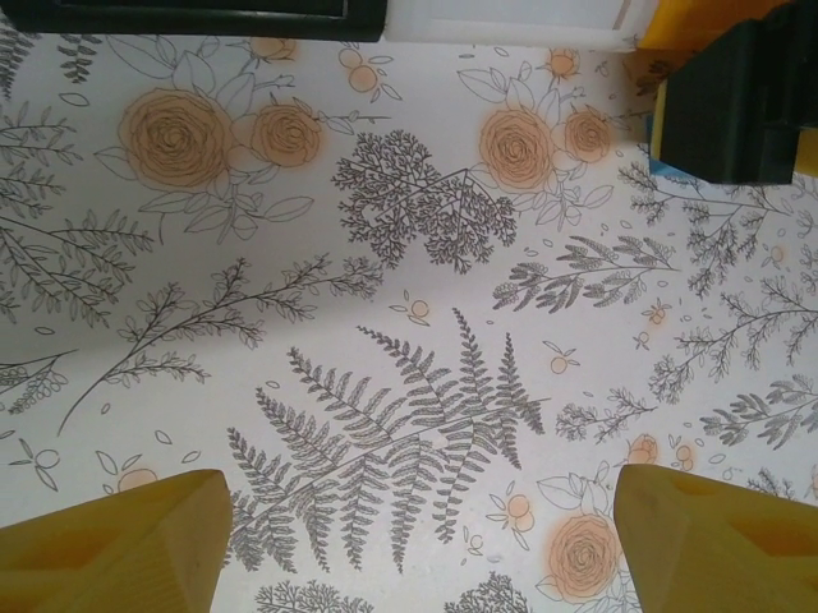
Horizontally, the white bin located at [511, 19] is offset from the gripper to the right.
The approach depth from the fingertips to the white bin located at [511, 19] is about 6.3 inches.
